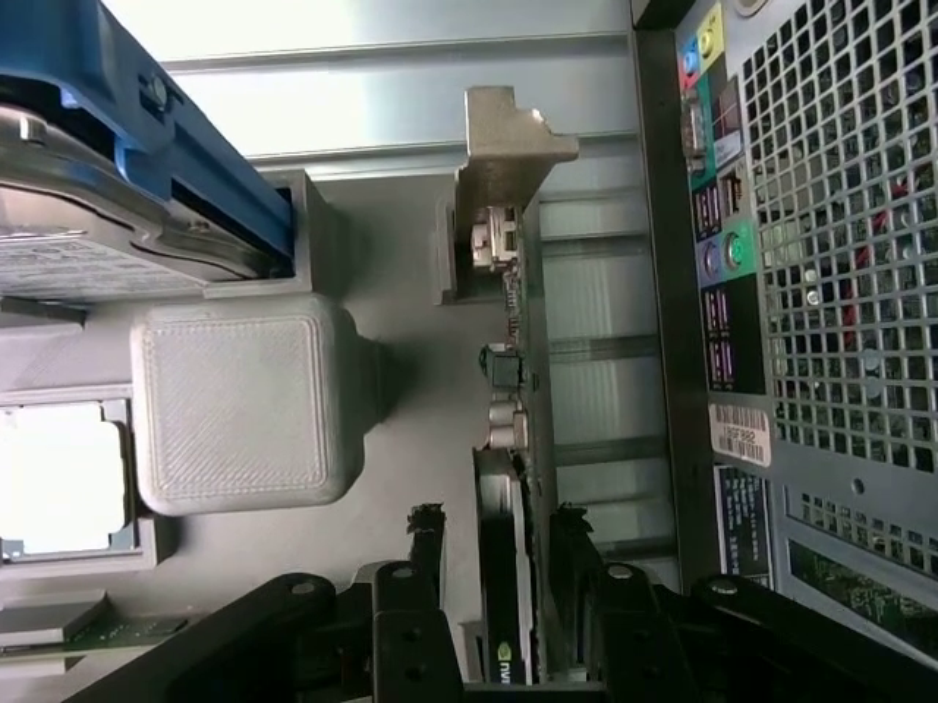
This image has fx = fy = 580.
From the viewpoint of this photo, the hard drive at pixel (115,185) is 0.091 m away.
